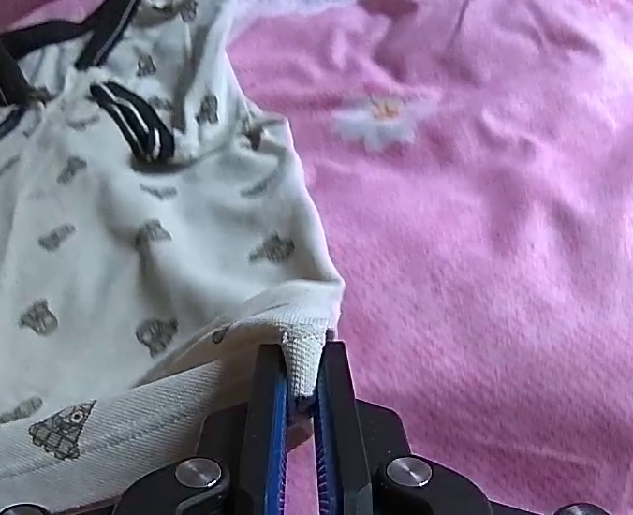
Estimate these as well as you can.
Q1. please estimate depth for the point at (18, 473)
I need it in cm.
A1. 12.7

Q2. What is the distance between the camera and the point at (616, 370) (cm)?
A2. 17.8

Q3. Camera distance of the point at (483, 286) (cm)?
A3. 20.5

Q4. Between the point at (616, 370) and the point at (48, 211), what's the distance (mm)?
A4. 295

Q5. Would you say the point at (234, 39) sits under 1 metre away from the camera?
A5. yes

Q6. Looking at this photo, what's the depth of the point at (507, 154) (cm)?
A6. 26.7

